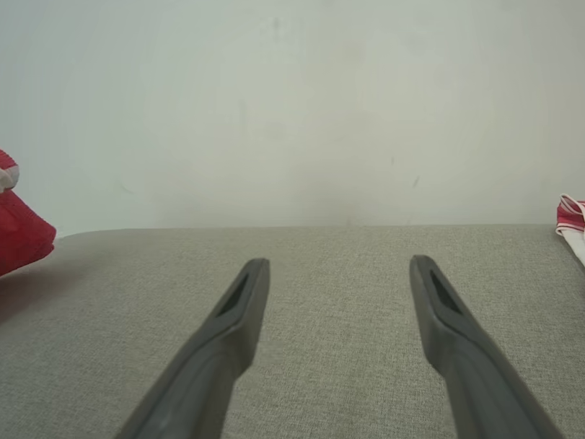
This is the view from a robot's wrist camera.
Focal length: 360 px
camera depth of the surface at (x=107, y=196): 30.4 in.
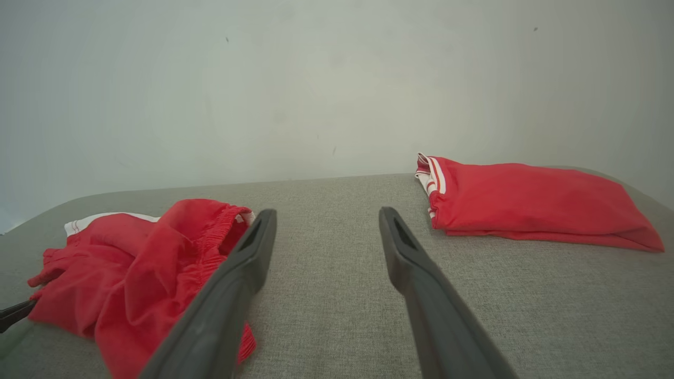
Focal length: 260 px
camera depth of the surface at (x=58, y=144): 25.2 in.
